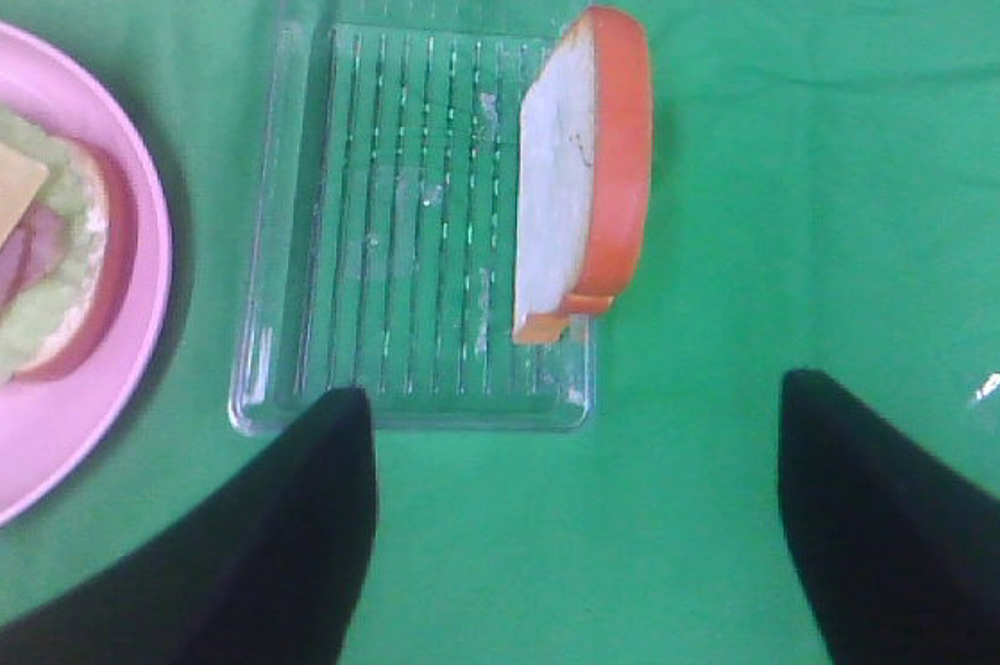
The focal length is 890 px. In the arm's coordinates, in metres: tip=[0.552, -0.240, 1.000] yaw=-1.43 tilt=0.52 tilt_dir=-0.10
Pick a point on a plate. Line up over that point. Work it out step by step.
Plate: at (50, 420)
Where the gripper would land: (464, 367)
Offset right in the image ≈ -0.158 m
Offset up in the image ≈ -0.019 m
Image right, in the arm's axes = (cos(yaw), sin(yaw)) = (cos(-1.43), sin(-1.43)) = (0.140, -0.990)
Image up, in the arm's axes = (-sin(yaw), cos(yaw)) = (0.990, 0.140)
Move = offset right × image right + offset up × image up = -0.158 × (0.140, -0.990) + (-0.019) × (0.990, 0.140) = (-0.041, 0.154) m
New position = tip + move = (0.552, -0.240) + (-0.041, 0.154) = (0.511, -0.086) m
Distance to move = √((-0.041)² + 0.154²) = 0.159 m
Lined up before the move (within 0.02 m)? 0.159 ≥ 0.02, so no
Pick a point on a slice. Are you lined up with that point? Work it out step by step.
Slice: at (587, 108)
Where the gripper would land: (464, 367)
Offset right in the image ≈ 0.031 m
Offset up in the image ≈ 0.086 m
Image right, in the arm's axes = (cos(yaw), sin(yaw)) = (cos(-1.43), sin(-1.43)) = (0.140, -0.990)
Image up, in the arm's axes = (-sin(yaw), cos(yaw)) = (0.990, 0.140)
Move = offset right × image right + offset up × image up = 0.031 × (0.140, -0.990) + 0.086 × (0.990, 0.140) = (0.089, -0.019) m
New position = tip + move = (0.552, -0.240) + (0.089, -0.019) = (0.641, -0.259) m
Distance to move = √(0.089² + (-0.019)²) = 0.091 m
Lined up (within 0.02 m)? 0.091 ≥ 0.02, so no
